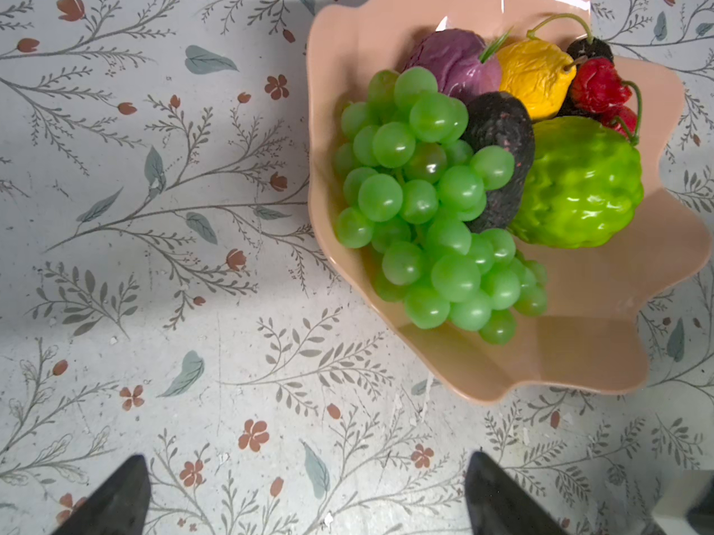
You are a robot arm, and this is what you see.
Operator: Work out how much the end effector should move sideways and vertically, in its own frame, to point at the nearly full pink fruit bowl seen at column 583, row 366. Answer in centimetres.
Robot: It's 15.0 cm to the right and 5.1 cm down.
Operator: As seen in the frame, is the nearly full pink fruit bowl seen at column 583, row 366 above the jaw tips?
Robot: Yep.
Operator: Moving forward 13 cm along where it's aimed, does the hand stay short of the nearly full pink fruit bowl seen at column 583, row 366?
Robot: nope
